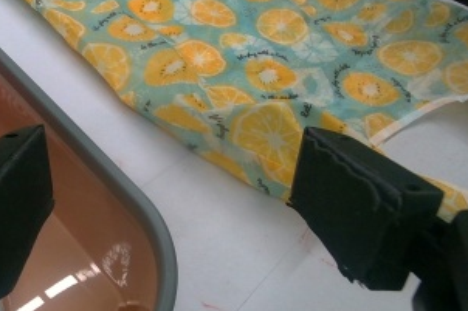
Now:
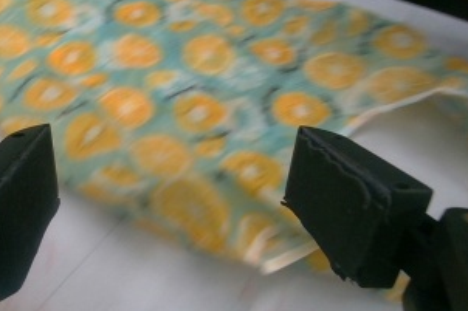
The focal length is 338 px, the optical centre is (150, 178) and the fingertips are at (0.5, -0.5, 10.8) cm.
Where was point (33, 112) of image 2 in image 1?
[117, 41]
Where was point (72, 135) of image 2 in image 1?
[154, 65]
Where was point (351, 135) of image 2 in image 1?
[421, 119]
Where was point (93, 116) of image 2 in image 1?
[174, 54]
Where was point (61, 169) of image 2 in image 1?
[140, 94]
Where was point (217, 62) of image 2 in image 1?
[290, 35]
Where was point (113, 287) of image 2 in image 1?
[179, 207]
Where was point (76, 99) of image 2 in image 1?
[157, 38]
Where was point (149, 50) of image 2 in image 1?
[225, 13]
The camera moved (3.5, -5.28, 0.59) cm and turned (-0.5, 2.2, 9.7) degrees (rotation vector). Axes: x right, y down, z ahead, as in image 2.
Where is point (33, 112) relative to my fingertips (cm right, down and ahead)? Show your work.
In image 1: (117, 41)
Lens distortion: small
Without the rotation = (117, 41) rotated by (0.5, -2.2, -9.7) degrees = (81, 45)
Shift in y = 45 − 112 = -67 px
Pixels from centre = 45 − 178 = -133 px
Depth = (focal length × move down − pixels from centre × move ahead) / shift = (338 × (-5.28) − (-133) × 0.59) / (-67) = (-1784.64 − (-78.47)) / (-67) = -1706.17 / (-67) = 25.5 cm
Right of the camera = (x − centre x) × depth / focal length = (33 − 150) × 25.5 / 338 = -8.8 cm
Down from the camera = (y − centre y) × depth / focal length = (112 − 178) × 25.5 / 338 = -5.0 cm
From the fingertips = (right, down, depth) − fingertips = (-8.8, -5.0, 25.5) − (0.5, -0.5, 10.8) = (-9.3, -4.5, 14.7) cm
Would closing now pinch that exact spot? no
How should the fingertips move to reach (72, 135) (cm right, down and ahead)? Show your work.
In image 1: (154, 65)
Lens distortion: small
Without the rotation = (154, 65) rotated by (0.5, -2.2, -9.7) degrees = (122, 64)
Shift in y = 64 − 135 = -71 px
Pixels from centre = 64 − 178 = -114 px
Depth = (focal length × move down − pixels from centre × move ahead) / shift = (338 × (-5.28) − (-114) × 0.59) / (-71) = (-1784.64 − (-67.26)) / (-71) = -1717.38 / (-71) = 24.2 cm
Right of the camera = (x − centre x) × depth / focal length = (72 − 150) × 24.2 / 338 = -5.6 cm
Down from the camera = (y − centre y) × depth / focal length = (135 − 178) × 24.2 / 338 = -3.1 cm
From the fingertips = (right, down, depth) − fingertips = (-5.6, -3.1, 24.2) − (0.5, -0.5, 10.8) = (-6.1, -2.6, 13.4) cm
Would closing now pinch that exact spot? no
